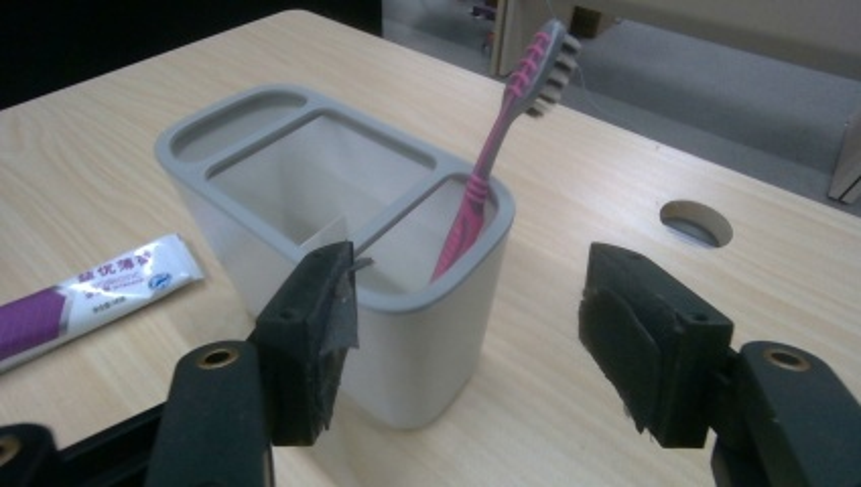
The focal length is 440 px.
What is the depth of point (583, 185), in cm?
34.7
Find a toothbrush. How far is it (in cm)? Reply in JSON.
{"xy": [539, 78], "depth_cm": 14.5}
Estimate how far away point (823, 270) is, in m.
0.294
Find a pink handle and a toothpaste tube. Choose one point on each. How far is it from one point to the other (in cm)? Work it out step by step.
Pink handle: at (464, 230), depth ≈ 17.1 cm
Toothpaste tube: at (94, 299), depth ≈ 24.7 cm
Difference across the image ≈ 20.6 cm
Depth difference = 24.7 − 17.1 = 7.6 cm
Straight-line distance = √(difference across the image² + depth difference²) = √(20.6² + 7.6²) = 22.0 cm
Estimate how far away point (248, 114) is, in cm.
21.6
